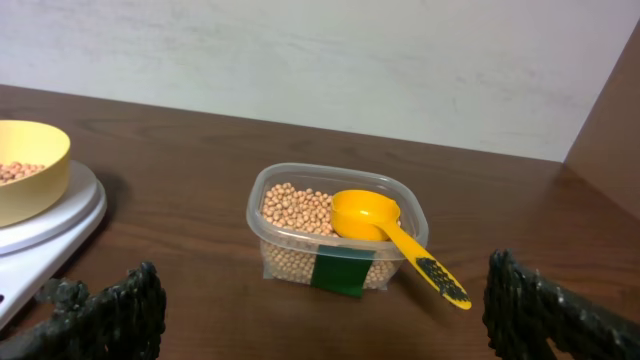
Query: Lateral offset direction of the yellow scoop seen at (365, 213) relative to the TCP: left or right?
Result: Right.
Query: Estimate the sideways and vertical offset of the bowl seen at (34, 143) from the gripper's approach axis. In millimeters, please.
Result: 272 millimeters left, 26 millimeters down.
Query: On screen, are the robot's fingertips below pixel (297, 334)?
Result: No.
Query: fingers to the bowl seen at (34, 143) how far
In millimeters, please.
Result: 351 millimeters.
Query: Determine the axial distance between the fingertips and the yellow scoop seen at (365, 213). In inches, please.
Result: 7.7 inches.
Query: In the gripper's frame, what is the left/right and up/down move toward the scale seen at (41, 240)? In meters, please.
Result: 0.225 meters left, 0.084 meters down.
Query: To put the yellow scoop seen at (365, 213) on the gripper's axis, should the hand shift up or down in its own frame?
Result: Down.
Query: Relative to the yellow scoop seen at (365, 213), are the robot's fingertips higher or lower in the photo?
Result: Lower.
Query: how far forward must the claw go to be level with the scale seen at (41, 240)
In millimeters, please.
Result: 144 millimeters.
